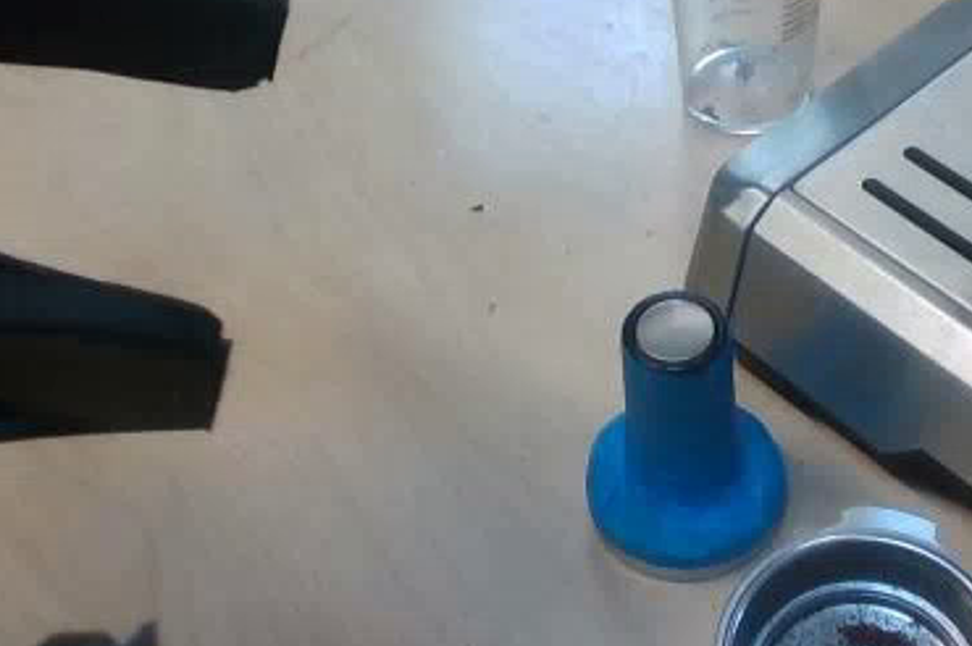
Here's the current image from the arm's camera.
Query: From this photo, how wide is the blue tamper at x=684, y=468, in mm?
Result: Probably around 44 mm.
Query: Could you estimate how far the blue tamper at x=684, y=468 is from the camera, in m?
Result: 0.383 m or so.
